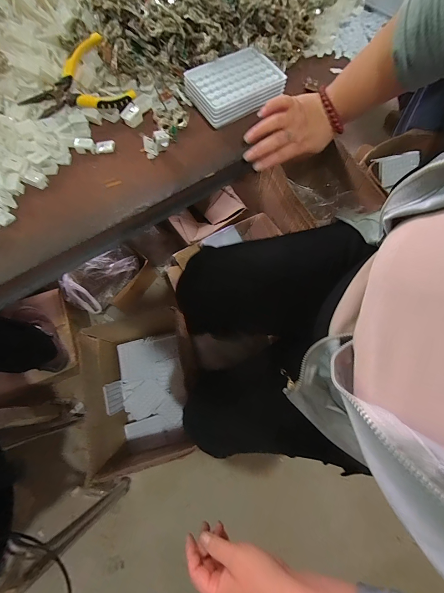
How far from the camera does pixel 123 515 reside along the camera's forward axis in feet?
2.880

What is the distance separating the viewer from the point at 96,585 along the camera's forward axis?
790 millimetres

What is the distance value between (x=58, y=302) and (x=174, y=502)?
2.685ft

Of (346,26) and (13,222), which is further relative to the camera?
(346,26)

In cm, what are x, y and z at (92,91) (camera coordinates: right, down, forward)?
(-20.7, -32.7, 41.8)

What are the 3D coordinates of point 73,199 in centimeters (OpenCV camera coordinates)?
(-20.8, -13.6, 36.8)

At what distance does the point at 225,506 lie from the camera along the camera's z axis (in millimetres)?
902

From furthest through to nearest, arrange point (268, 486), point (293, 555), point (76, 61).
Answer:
point (268, 486) > point (293, 555) > point (76, 61)

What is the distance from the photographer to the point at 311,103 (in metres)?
0.379

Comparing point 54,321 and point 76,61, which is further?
point 54,321

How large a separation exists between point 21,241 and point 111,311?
751mm

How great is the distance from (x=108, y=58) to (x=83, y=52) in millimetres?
35

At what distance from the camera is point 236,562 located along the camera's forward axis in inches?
12.27

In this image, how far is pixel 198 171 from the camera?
0.379 meters

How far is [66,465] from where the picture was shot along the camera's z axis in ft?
2.923

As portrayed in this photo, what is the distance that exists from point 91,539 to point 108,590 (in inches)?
5.66

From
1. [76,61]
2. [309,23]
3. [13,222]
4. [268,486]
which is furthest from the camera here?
[268,486]

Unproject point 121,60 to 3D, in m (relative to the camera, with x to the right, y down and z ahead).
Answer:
(-0.153, -0.359, 0.399)

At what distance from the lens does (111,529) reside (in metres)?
0.860

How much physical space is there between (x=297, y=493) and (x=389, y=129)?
1.553 meters

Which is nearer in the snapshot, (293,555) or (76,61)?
(76,61)

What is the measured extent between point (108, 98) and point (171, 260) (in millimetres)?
733

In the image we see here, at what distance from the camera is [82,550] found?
2.660ft
